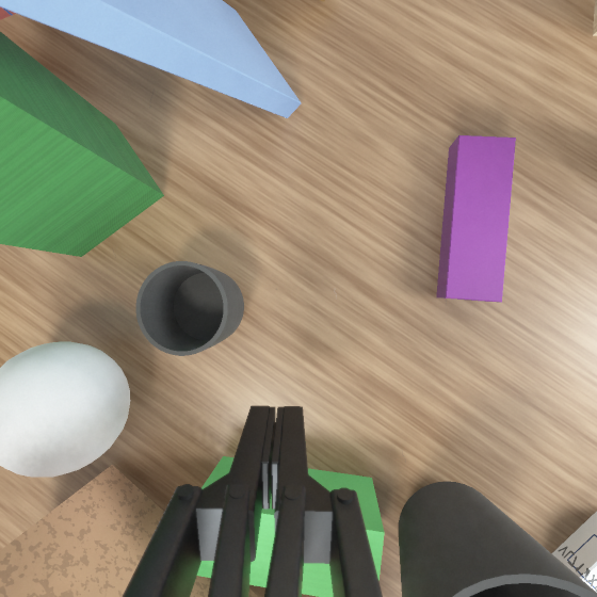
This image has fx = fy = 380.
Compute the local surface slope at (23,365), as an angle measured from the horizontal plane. 50 degrees
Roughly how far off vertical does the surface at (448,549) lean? 8 degrees
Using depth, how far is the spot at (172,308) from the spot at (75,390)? 7 cm
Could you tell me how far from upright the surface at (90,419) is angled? 30 degrees
